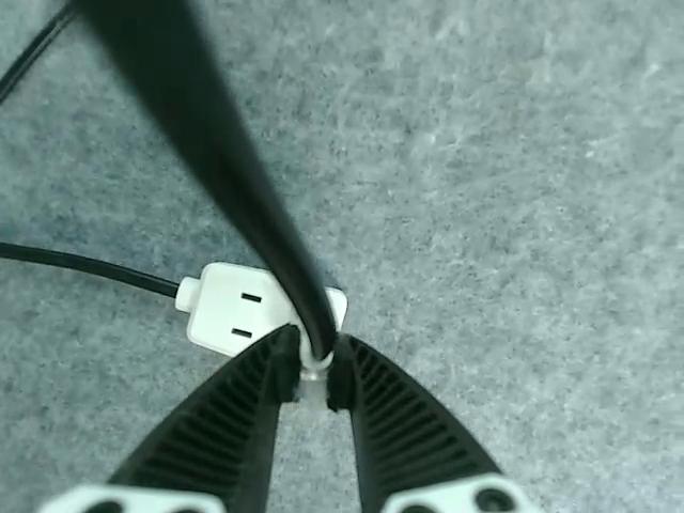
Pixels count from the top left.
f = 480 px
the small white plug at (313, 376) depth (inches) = 4.9
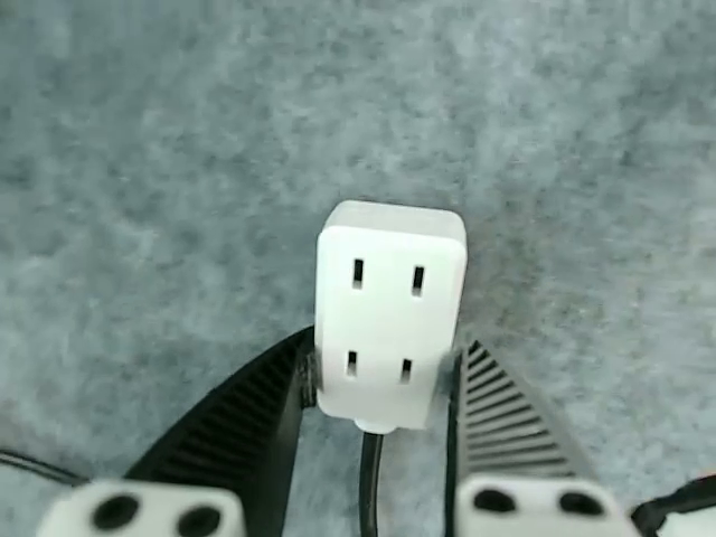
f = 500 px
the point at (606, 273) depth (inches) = 4.7
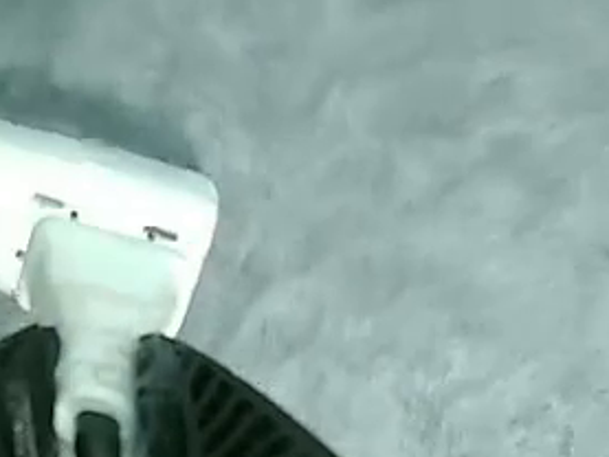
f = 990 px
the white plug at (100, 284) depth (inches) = 5.6
